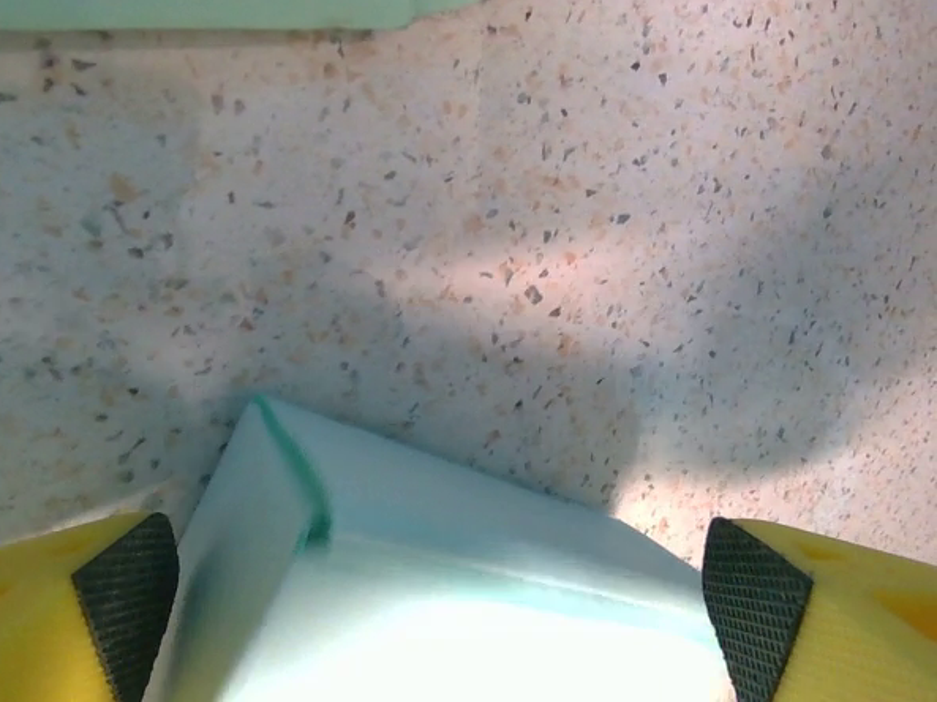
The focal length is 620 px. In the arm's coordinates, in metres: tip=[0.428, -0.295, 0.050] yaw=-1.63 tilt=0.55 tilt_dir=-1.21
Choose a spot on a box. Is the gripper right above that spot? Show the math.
Box: pixel (432, 576)
Going straight down, the gripper lands at: (439, 547)
Offset right in the picture ≈ -0.006 m
Offset up in the picture ≈ 0.003 m
Picture right, in the arm's axes = (cos(yaw), sin(yaw)) = (cos(-1.63), sin(-1.63)) = (-0.059, -0.998)
Picture up, in the arm's axes = (-sin(yaw), cos(yaw)) = (0.998, -0.059)
Move = offset right × picture right + offset up × picture up = -0.006 × (-0.059, -0.998) + 0.003 × (0.998, -0.059) = (0.003, 0.006) m
New position = tip + move = (0.428, -0.295) + (0.003, 0.006) = (0.431, -0.289) m
Distance to move = √(0.003² + 0.006²) = 0.007 m
Lined up (within 0.02 m)? 0.007 < 0.02, so yes
